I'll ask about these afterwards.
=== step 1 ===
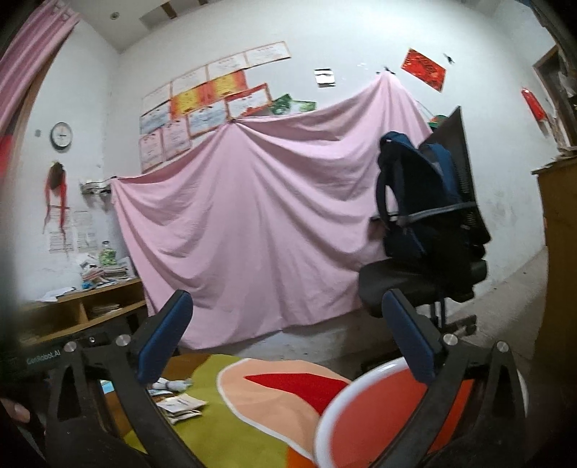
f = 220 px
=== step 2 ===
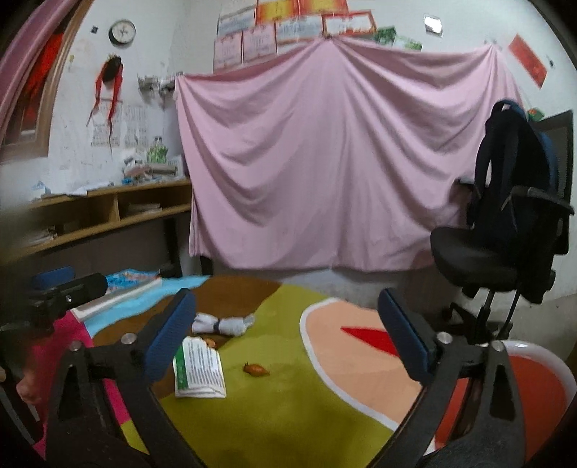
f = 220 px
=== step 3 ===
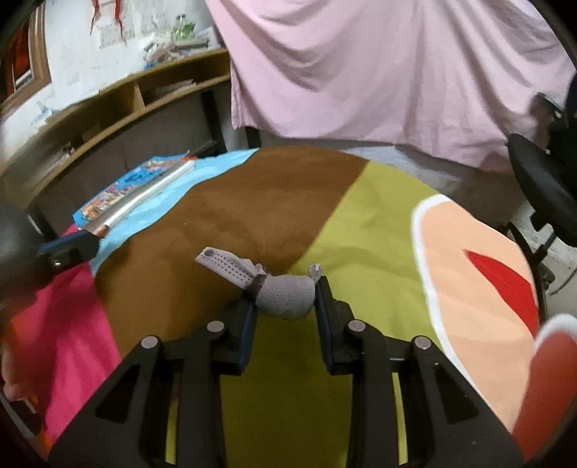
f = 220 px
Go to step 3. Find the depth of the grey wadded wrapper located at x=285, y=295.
95 millimeters or so.

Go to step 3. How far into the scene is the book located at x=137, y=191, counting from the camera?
It's 266 millimeters away.

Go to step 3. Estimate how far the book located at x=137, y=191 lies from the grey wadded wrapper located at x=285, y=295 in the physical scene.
They're about 286 millimeters apart.

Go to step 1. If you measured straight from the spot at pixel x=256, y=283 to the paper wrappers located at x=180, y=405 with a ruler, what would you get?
I get 886 millimeters.

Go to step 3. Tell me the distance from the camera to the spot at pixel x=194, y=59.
The camera is 621 millimeters from the spot at pixel x=194, y=59.

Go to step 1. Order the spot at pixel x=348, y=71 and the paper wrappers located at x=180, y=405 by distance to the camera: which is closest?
Closer: the paper wrappers located at x=180, y=405

